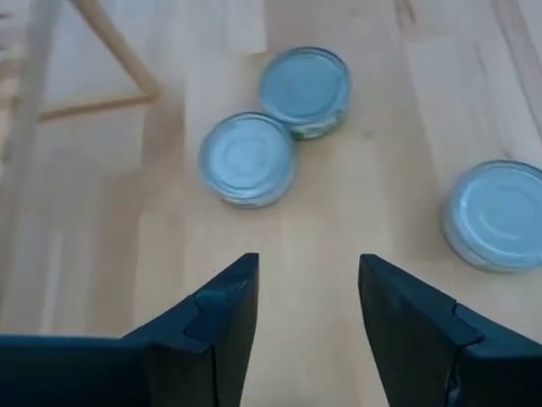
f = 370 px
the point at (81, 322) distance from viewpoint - 33.0 cm
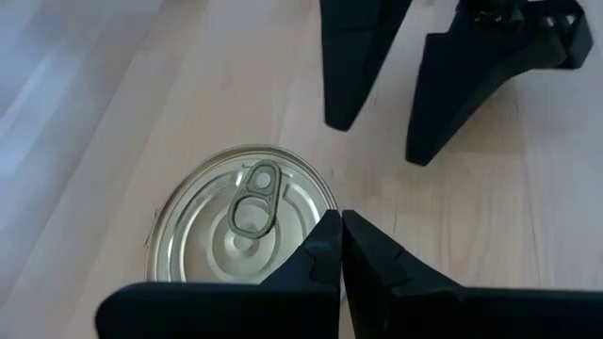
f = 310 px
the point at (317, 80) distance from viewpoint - 21.0 cm
